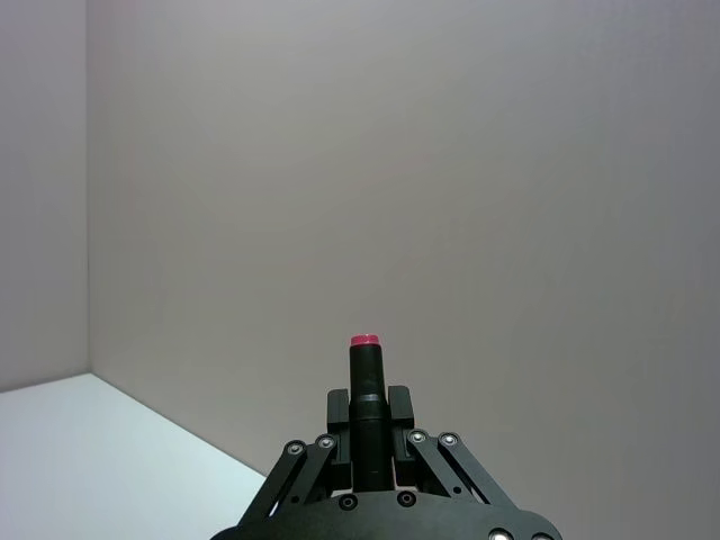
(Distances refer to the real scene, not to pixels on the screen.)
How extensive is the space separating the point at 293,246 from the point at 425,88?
8.05 inches

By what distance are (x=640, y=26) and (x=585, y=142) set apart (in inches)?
2.97

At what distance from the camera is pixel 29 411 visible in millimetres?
599

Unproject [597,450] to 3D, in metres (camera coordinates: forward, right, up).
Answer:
(0.314, 0.172, -0.129)

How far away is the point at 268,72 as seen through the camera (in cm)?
46.4

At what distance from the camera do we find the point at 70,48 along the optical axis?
615mm

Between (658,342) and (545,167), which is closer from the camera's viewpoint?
(658,342)

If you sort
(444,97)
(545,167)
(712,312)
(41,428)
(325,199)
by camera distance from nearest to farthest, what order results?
1. (712,312)
2. (545,167)
3. (444,97)
4. (325,199)
5. (41,428)

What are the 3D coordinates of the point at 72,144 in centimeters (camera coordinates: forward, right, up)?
(64.3, -41.7, 18.5)

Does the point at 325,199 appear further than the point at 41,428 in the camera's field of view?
No

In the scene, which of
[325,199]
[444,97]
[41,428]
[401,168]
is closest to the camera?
[444,97]

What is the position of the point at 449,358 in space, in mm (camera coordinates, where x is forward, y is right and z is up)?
(379, 79, -75)

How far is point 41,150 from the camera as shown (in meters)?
0.611

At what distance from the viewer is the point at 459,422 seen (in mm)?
378

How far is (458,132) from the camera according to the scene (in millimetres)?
358

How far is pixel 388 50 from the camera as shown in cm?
38.6

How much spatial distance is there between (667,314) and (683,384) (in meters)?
0.046

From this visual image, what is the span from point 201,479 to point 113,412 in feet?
0.674

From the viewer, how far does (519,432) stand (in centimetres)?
34.8

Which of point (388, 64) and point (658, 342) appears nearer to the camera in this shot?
point (658, 342)

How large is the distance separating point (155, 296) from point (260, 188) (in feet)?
0.820

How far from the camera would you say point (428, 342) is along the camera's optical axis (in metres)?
0.389

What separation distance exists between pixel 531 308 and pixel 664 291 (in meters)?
0.085
